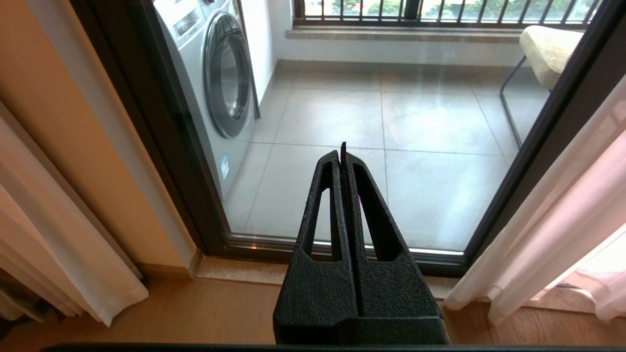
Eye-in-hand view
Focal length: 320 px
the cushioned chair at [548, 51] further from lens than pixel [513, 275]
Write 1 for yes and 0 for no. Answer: 0
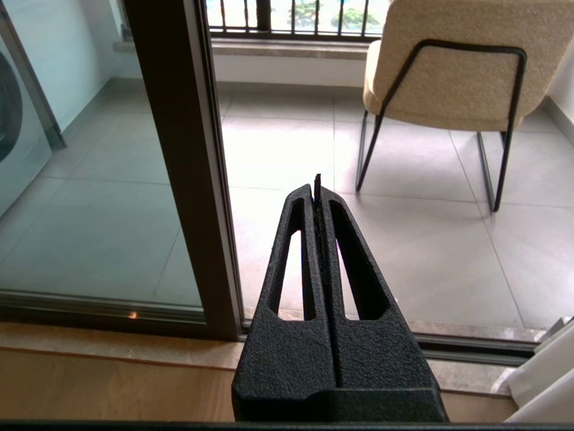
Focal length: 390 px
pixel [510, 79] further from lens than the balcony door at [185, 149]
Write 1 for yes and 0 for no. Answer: 1
